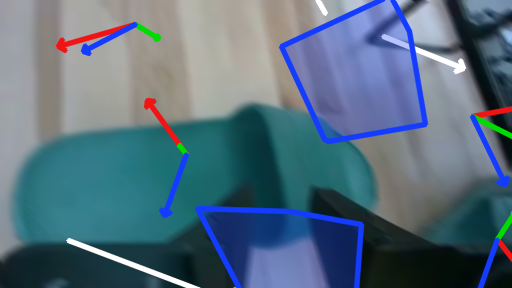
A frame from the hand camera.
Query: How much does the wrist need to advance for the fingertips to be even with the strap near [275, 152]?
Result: 5.4 centimetres along the approach axis.
